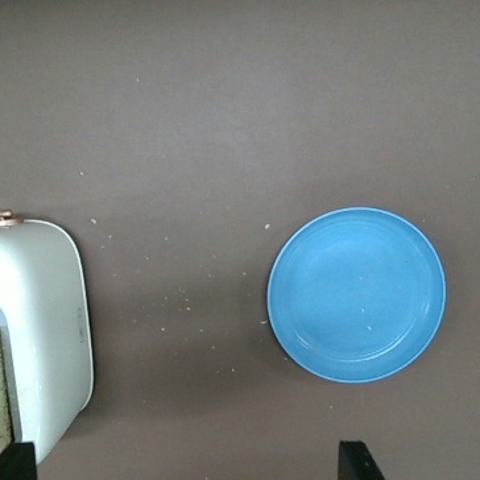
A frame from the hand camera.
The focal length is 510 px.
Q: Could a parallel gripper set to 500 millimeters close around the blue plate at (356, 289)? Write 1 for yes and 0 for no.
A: 1
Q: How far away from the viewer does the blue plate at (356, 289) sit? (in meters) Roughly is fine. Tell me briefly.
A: The blue plate at (356, 289) appears at a camera distance of 0.58 meters.
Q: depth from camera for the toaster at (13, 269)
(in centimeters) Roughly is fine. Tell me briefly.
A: The z-distance from the camera to the toaster at (13, 269) is 43 centimeters.
